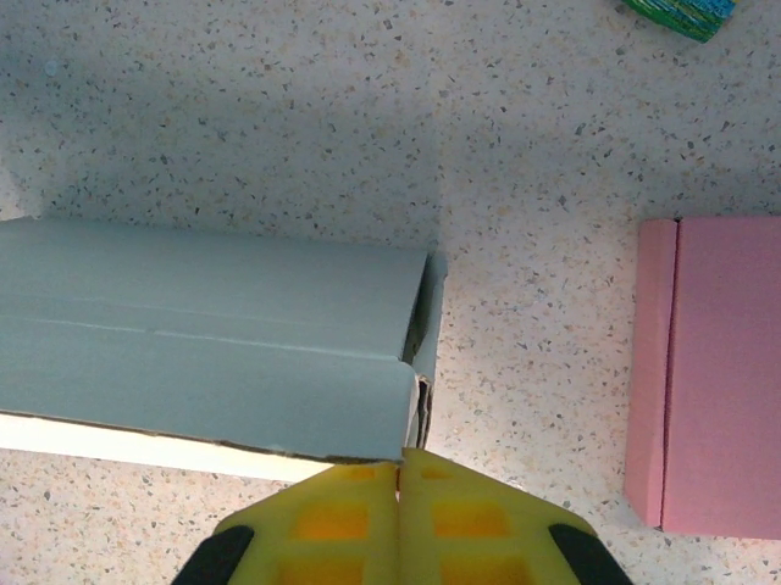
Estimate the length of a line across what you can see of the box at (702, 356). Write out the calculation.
Real size ~ 12.8 cm
Edges: (702, 218), (702, 533)
Size in the image = 533 - 218 = 315 px
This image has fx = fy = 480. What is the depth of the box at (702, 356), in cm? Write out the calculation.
Depth = focal length * real size / size in the image = 480 * 12.8 / 315 = 19.5 cm
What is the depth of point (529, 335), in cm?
22.2
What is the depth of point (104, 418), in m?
0.09
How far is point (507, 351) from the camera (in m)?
0.22
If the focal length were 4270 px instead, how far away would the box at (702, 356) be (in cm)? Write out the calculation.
Depth = focal length * real size / size in the image = 4270 * 12.8 / 315 = 173.5 cm
